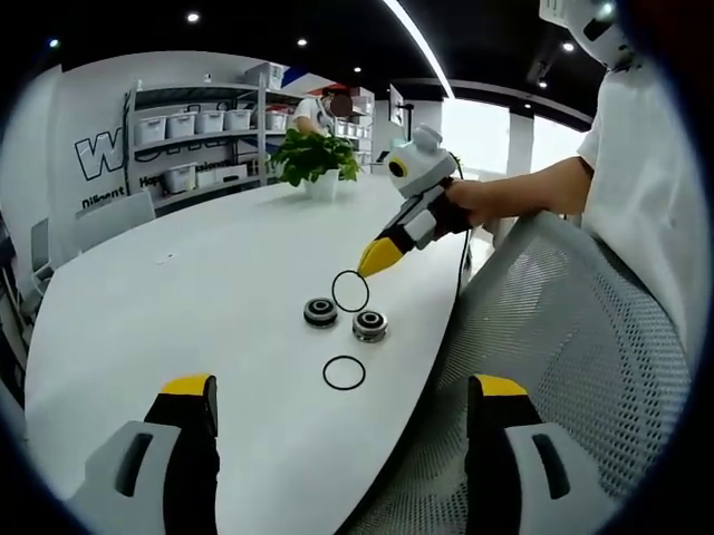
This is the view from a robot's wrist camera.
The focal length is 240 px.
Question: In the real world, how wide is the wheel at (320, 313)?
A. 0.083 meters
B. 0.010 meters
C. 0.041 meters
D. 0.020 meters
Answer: C

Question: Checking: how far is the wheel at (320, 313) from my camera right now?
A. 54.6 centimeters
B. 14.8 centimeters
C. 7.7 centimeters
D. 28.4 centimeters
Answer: D

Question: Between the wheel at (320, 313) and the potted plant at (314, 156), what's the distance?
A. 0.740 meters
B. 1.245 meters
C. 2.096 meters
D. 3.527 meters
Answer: A

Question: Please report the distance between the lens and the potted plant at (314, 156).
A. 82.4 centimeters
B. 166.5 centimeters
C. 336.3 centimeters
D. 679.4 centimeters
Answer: A

